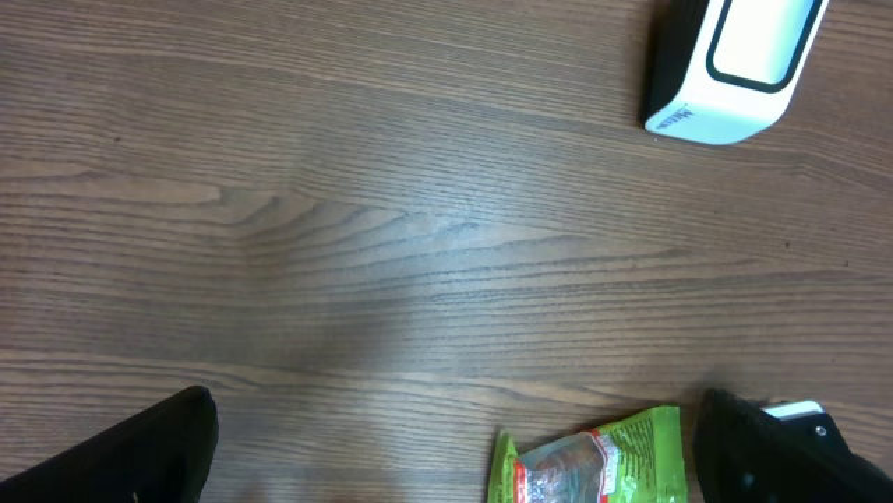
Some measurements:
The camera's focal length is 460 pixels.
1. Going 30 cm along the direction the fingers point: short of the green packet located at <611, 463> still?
No
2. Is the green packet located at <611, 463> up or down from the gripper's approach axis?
Move the gripper down.
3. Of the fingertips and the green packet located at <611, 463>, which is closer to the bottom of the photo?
The green packet located at <611, 463> is nearer the bottom of the photo than the fingertips.
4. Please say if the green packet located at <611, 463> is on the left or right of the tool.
Right, that's it.
